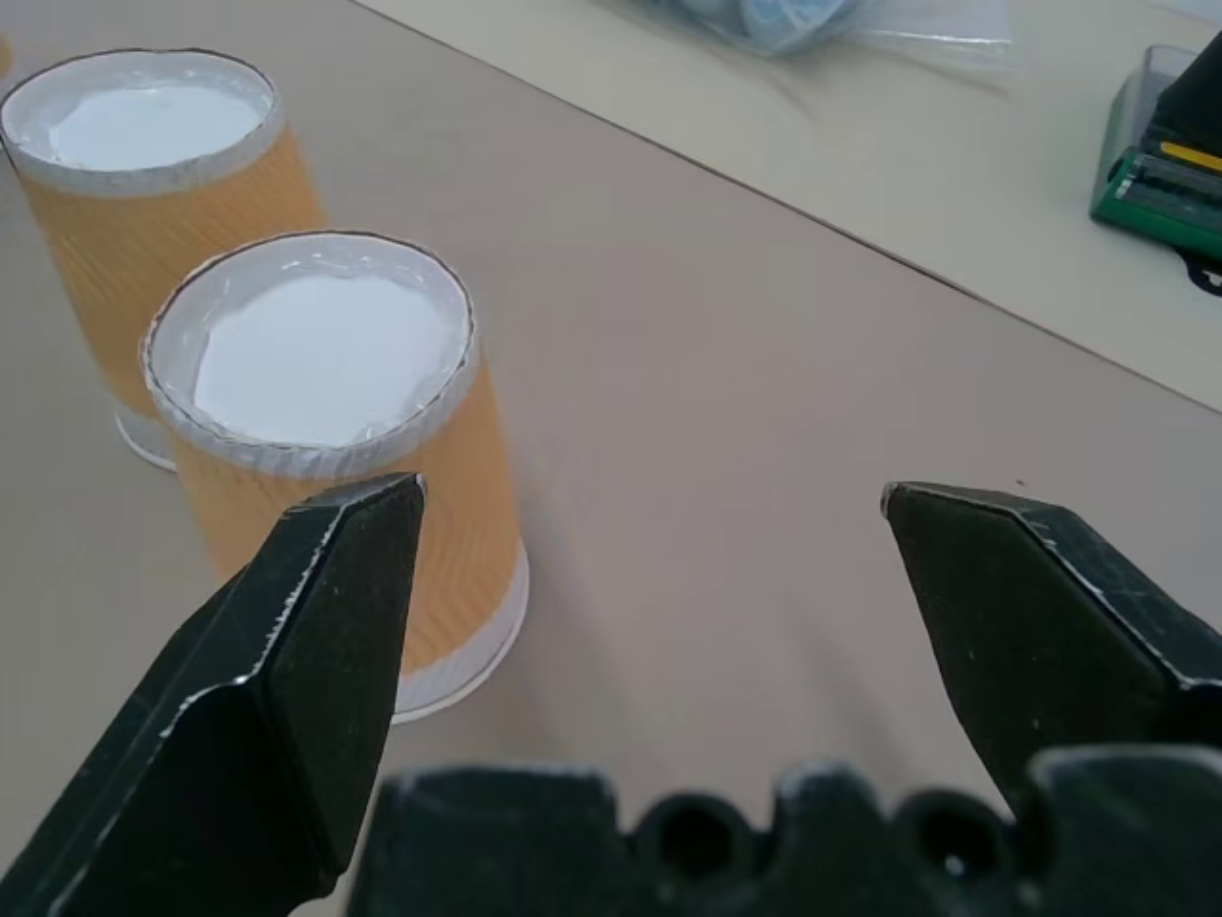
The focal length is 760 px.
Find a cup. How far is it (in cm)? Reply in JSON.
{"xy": [155, 157], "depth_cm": 15.7}
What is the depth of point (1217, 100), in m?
0.299
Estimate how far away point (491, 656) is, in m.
0.174
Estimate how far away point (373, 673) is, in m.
0.078
